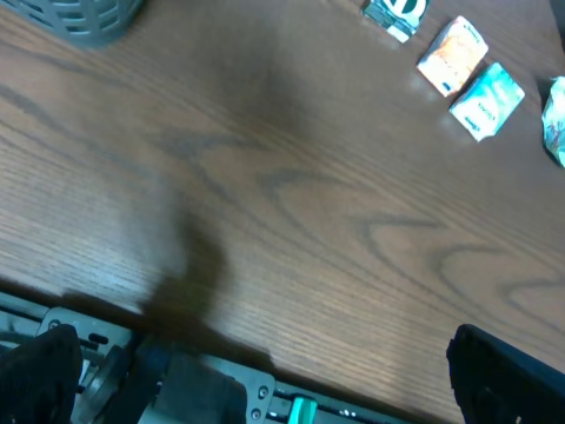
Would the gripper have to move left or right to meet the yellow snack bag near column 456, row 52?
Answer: right
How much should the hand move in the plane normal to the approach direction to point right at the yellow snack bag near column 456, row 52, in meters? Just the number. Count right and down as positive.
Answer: 0.218, -0.047
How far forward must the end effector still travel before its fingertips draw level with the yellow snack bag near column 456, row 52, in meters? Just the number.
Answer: 0.390
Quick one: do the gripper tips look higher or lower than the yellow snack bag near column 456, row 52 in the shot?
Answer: lower
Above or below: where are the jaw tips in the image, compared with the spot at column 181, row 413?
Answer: above
